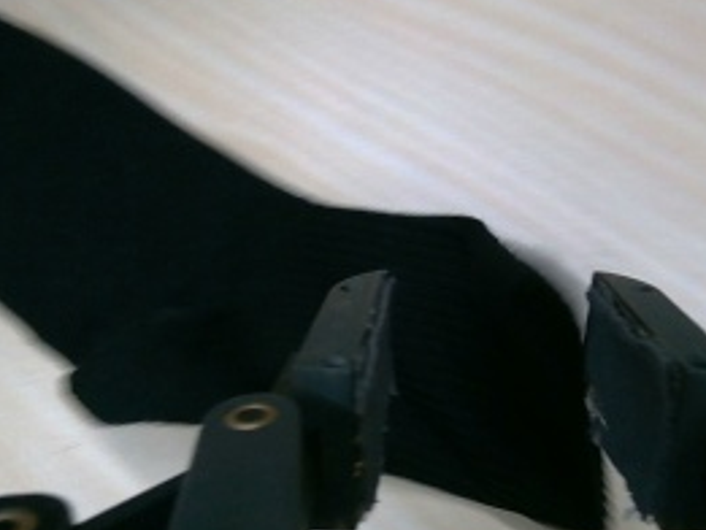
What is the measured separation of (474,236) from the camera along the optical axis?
171mm

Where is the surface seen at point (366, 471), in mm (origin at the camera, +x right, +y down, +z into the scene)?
(2, 27, 77)

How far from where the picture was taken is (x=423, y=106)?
193 mm

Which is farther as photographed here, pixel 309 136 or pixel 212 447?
pixel 309 136

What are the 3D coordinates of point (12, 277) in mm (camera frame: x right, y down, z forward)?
(-108, 4, 204)

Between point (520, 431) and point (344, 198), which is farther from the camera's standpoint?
point (344, 198)

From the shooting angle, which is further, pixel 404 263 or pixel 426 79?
pixel 426 79

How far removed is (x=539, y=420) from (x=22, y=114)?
206 mm

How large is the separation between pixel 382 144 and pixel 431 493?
0.352ft

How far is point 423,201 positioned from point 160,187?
8.7 centimetres

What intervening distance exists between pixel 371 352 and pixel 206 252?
12.2 cm

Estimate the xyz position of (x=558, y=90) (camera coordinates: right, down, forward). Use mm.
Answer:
(66, -57, 184)

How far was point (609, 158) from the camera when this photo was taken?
0.172 metres

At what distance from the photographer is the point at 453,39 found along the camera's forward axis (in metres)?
0.200

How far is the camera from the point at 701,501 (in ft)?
0.223

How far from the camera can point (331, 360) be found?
7.5 centimetres

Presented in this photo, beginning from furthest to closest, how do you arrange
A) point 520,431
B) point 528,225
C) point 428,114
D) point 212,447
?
point 428,114 > point 528,225 > point 520,431 > point 212,447

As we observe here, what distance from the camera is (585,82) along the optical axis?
0.600 feet

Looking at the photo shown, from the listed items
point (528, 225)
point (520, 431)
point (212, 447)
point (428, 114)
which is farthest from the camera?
point (428, 114)

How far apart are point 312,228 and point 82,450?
92 mm

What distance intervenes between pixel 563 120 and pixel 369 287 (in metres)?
0.116

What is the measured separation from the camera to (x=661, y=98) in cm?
17.5

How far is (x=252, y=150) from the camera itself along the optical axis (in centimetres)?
20.2
